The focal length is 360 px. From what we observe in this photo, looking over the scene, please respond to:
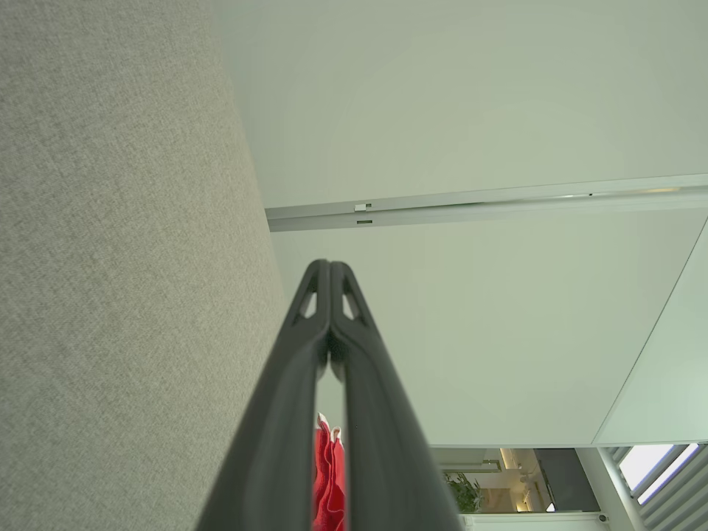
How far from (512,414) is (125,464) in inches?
48.13

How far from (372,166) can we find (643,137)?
1.640ft

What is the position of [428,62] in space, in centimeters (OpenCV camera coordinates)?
(11.9, -32.4, 57.8)

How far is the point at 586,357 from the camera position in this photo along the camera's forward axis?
3.395ft

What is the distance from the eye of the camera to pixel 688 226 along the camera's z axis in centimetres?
80.8

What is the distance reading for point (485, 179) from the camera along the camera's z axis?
72.1 cm

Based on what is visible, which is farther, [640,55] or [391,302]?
[391,302]

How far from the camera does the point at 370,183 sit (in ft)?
2.369

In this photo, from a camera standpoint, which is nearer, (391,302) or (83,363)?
(83,363)

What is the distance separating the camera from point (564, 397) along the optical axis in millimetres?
1129

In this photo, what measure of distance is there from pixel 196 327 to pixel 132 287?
0.070 m

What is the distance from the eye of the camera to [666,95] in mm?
654

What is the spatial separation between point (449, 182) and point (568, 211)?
0.262 meters

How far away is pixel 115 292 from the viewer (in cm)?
16.7

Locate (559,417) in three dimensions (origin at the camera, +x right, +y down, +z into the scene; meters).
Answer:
(0.636, 0.473, 1.185)

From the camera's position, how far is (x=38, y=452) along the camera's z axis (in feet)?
0.417

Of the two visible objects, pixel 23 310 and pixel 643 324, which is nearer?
pixel 23 310
